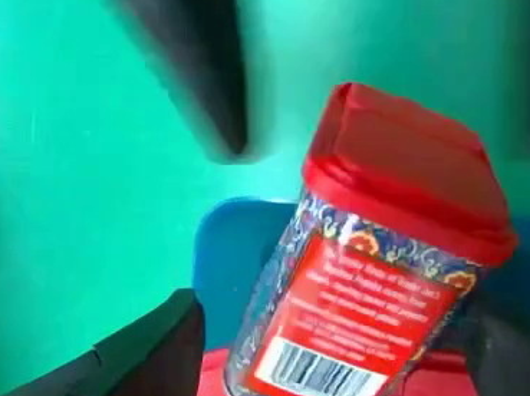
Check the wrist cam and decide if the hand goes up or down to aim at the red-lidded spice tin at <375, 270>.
Up.

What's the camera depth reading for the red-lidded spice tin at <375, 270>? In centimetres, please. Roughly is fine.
Roughly 10 cm.

